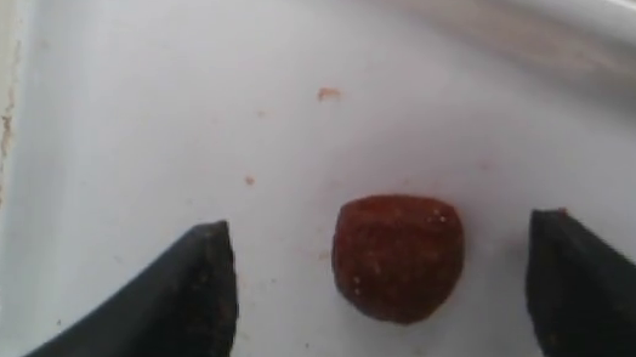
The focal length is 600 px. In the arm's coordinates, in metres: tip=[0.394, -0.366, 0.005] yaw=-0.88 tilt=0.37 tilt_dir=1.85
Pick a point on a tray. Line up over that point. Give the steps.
Tray: pixel (256, 52)
Where the gripper would land: (384, 251)
Error right in the picture ≈ -0.040 m
Error up in the picture ≈ 0.037 m
Picture right, in the arm's axes = (cos(yaw), sin(yaw)) = (cos(-0.88), sin(-0.88)) = (0.637, -0.771)
Picture up, in the arm's axes = (-sin(yaw), cos(yaw)) = (0.771, 0.637)
Move = error right · picture right + error up · picture up = -0.040 · (0.637, -0.771) + 0.037 · (0.771, 0.637) = (0.003, 0.054) m
Goal = tip + move = (0.394, -0.366) + (0.003, 0.054) = (0.397, -0.312) m
Length of the move = √(0.003² + 0.054²) = 0.054 m
Lined up before the move (within 0.02 m)? 0.054 ≥ 0.02, so no
